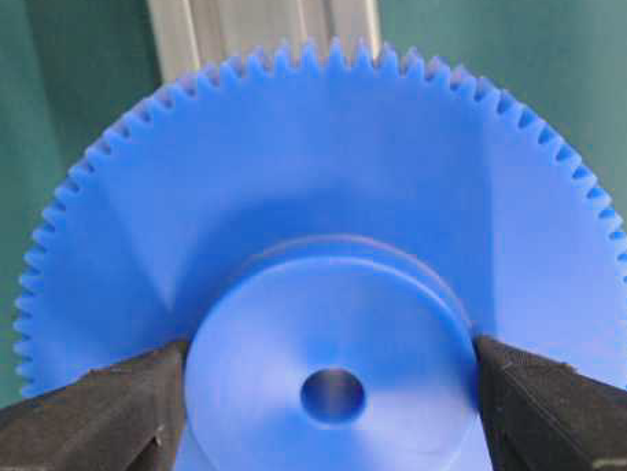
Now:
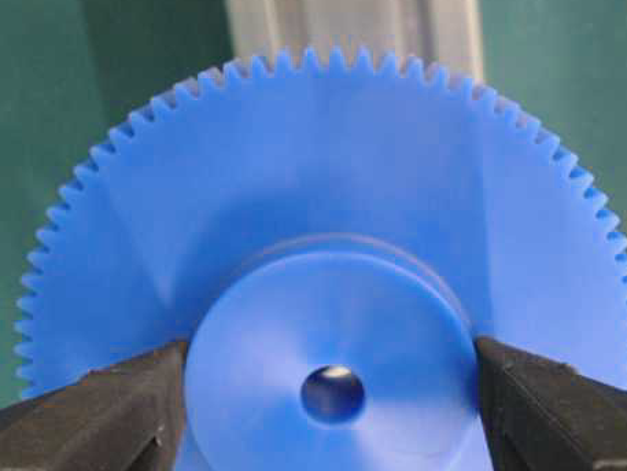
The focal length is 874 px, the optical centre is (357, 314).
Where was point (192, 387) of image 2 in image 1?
moved
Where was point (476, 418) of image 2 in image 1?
moved
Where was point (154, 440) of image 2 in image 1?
on the gripper
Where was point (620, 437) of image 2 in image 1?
on the gripper
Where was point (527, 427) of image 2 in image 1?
on the gripper
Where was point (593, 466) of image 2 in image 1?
on the gripper
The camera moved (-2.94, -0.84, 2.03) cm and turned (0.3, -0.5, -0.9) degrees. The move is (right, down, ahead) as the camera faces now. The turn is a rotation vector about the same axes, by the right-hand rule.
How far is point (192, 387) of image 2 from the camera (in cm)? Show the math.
Same point in image 1: it moved, so can't triangulate
Depth: about 15.9 cm
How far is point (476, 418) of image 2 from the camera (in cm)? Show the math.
Same point in image 1: it moved, so can't triangulate
Depth: about 16.1 cm
